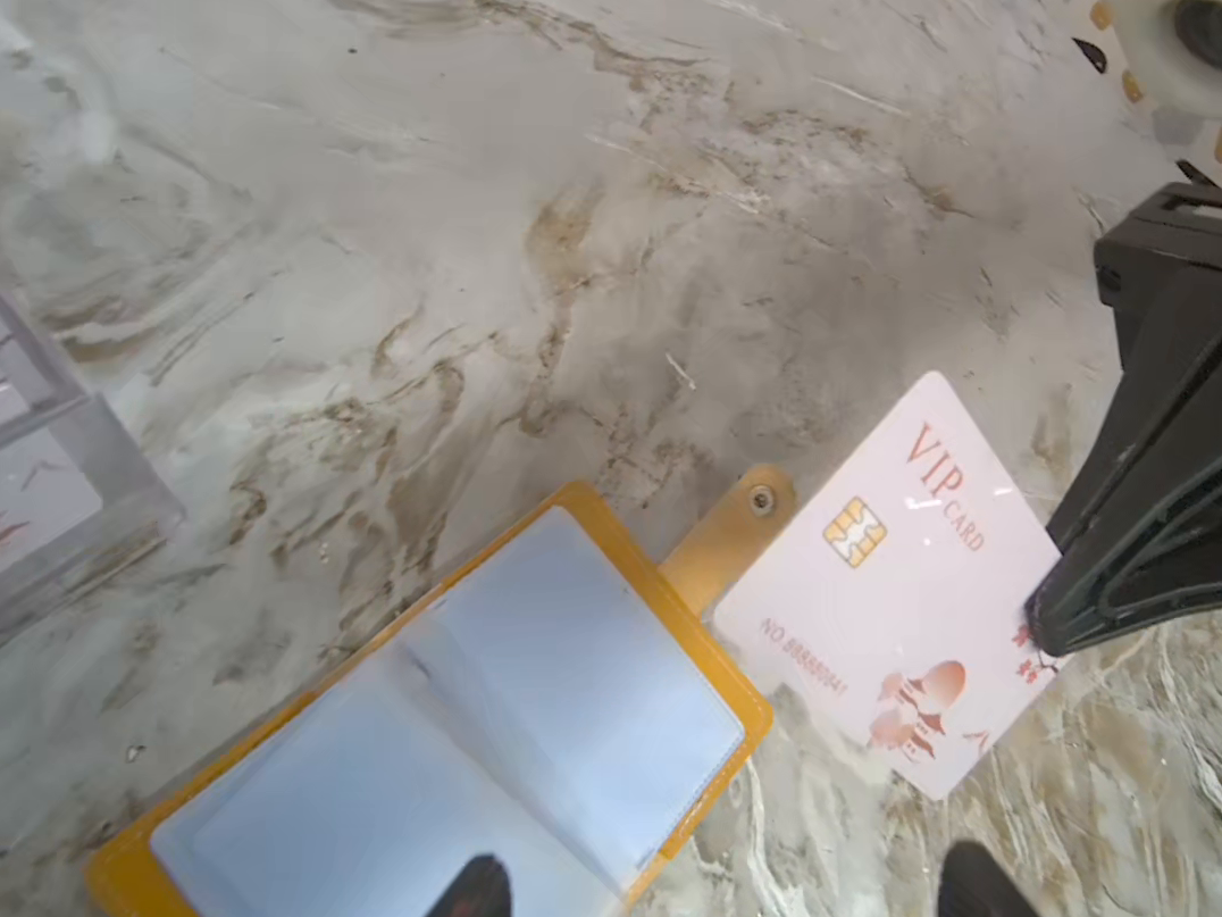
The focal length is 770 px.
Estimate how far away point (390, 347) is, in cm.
26.6
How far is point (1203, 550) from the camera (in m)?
0.17
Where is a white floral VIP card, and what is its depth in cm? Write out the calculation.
Location: (878, 605)
Edges: (817, 715), (1019, 491)
Span in pixels = √((1019 − 817)² + (715 − 491)²) = 302 px
Actual span ≈ 5.5 cm
Depth = focal length × actual span / span in pixels = 770 × 5.5 / 302 = 14.0 cm
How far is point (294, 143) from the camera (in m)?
0.28
